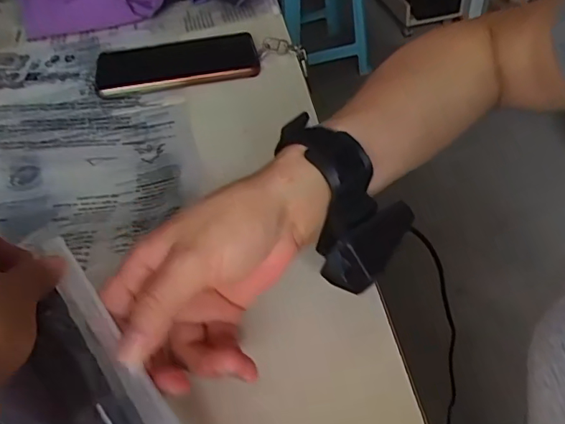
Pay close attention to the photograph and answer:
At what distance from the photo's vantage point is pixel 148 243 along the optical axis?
0.27 metres

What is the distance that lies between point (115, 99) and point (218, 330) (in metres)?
0.31

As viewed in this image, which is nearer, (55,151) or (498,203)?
(55,151)

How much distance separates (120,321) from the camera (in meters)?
0.27

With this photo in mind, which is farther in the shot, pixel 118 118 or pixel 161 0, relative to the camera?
pixel 161 0

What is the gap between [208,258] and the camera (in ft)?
0.82

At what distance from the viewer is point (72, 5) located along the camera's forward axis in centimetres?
63.6

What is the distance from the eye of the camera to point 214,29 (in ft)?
1.95

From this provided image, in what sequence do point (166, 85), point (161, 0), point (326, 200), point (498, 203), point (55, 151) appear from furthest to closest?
point (498, 203) > point (161, 0) > point (166, 85) > point (55, 151) > point (326, 200)

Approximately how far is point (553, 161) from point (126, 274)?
3.532 ft

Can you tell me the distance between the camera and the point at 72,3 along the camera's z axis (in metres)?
0.63

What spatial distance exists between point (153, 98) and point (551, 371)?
418 mm

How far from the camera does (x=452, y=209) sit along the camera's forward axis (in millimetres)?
1126

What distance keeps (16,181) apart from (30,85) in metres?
0.17

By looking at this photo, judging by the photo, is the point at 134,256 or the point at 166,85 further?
the point at 166,85

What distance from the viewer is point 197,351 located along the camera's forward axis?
0.27 m

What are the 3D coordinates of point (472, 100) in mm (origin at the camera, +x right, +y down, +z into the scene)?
(130, -76, 358)

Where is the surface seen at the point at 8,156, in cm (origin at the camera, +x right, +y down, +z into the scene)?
(-24.0, -4.9, 45.7)

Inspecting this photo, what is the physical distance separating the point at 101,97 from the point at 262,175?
0.30 meters

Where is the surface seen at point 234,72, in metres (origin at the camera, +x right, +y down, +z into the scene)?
(-0.047, -0.136, 0.512)

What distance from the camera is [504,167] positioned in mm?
1084

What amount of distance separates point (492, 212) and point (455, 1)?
1238mm

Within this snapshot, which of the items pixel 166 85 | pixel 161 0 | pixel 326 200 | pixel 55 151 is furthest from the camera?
pixel 161 0
